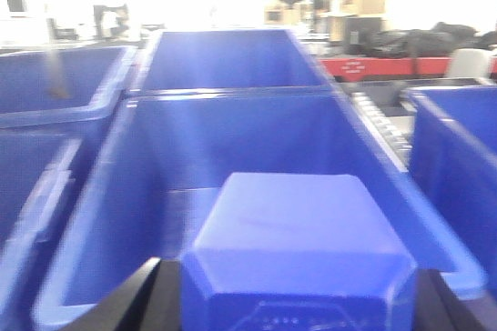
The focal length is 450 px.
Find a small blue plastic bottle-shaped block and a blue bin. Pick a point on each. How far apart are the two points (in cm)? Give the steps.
Small blue plastic bottle-shaped block: at (298, 273), depth ≈ 7.7 cm
Blue bin: at (229, 61), depth ≈ 111.4 cm
Gap across the image ≈ 37.5 cm
Depth gap = 111.4 - 7.7 = 103.7 cm
Distance = sqrt(gap across the image^2 + depth gap^2) = sqrt(37.5^2 + 103.7^2) = 110.3 cm
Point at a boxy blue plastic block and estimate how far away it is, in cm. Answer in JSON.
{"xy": [37, 163], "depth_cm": 60.0}
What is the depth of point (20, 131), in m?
0.59
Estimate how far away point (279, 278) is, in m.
0.08
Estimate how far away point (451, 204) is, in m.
0.66
